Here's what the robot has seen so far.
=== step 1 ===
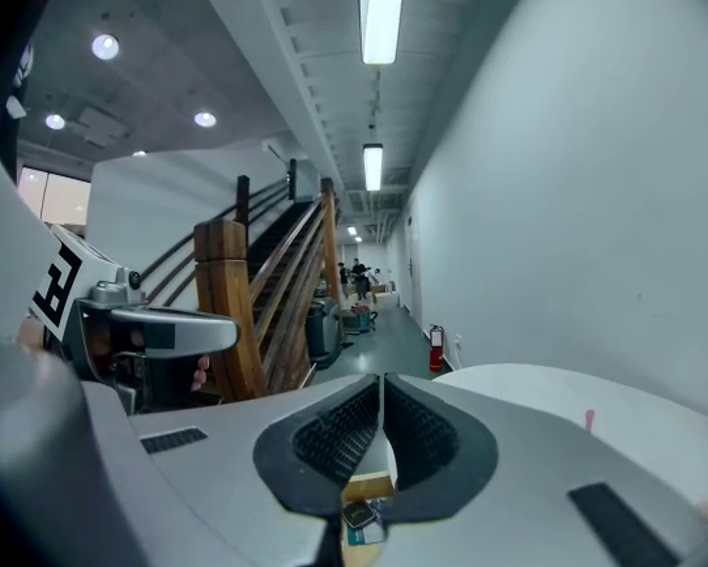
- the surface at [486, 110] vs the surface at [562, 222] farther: The surface at [486, 110]
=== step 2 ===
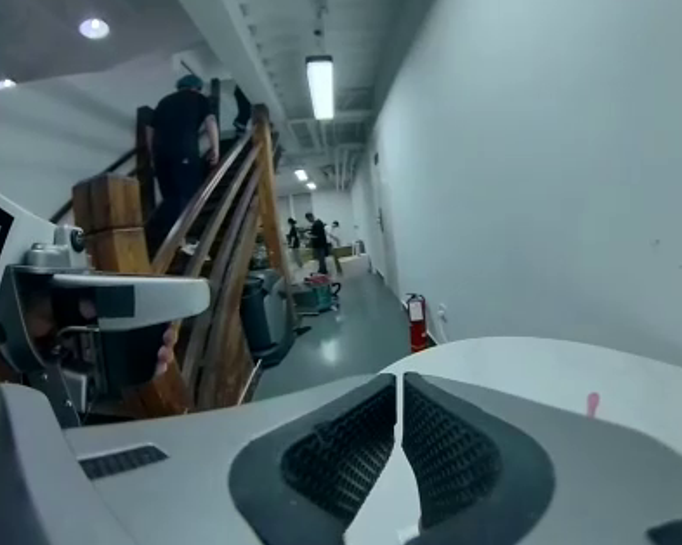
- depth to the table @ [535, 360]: 43 centimetres
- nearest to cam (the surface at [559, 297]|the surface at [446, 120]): The surface at [559, 297]
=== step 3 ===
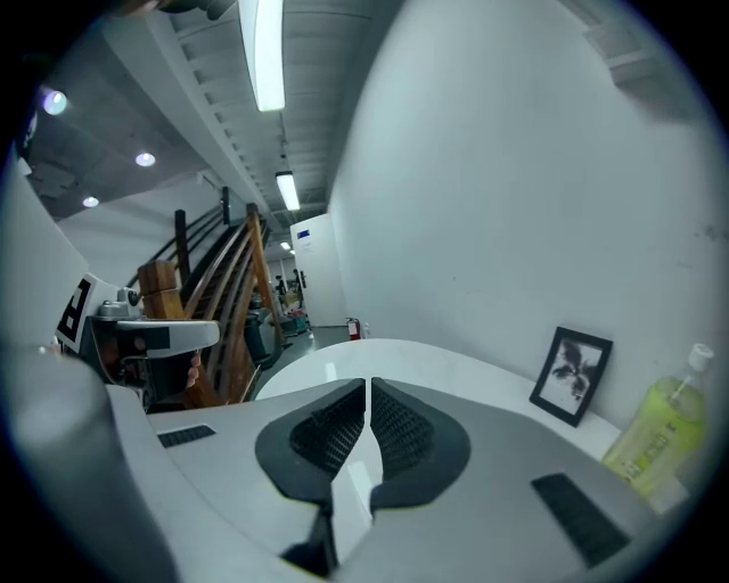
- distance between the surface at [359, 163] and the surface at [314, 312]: 303 centimetres
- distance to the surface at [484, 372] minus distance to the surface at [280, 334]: -227 centimetres
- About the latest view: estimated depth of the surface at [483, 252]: 39 centimetres
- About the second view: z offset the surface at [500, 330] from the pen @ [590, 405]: 67 centimetres
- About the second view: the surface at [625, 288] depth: 36 centimetres
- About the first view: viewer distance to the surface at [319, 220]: 231 centimetres
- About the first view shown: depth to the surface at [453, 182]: 133 centimetres
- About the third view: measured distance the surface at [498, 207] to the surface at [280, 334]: 305 centimetres
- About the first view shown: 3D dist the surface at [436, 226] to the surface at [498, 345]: 137 centimetres
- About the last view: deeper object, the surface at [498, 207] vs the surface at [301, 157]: The surface at [301, 157]
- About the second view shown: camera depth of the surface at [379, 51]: 200 centimetres
